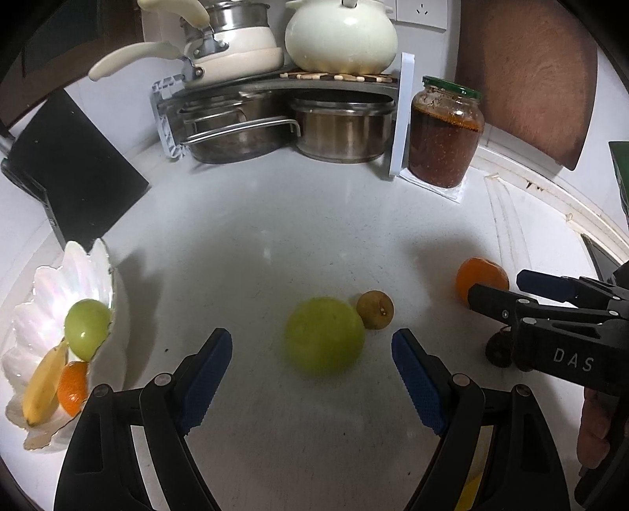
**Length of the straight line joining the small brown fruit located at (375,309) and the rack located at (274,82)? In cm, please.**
The vector from the small brown fruit located at (375,309) to the rack located at (274,82) has a length of 28.0 cm.

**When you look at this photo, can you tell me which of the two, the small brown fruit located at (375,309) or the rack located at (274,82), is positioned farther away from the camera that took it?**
Depth comparison of the small brown fruit located at (375,309) and the rack located at (274,82): the farther is the rack.

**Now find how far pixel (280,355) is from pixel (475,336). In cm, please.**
The estimated distance from pixel (280,355) to pixel (475,336) is 15.0 cm.

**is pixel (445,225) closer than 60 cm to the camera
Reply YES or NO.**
YES

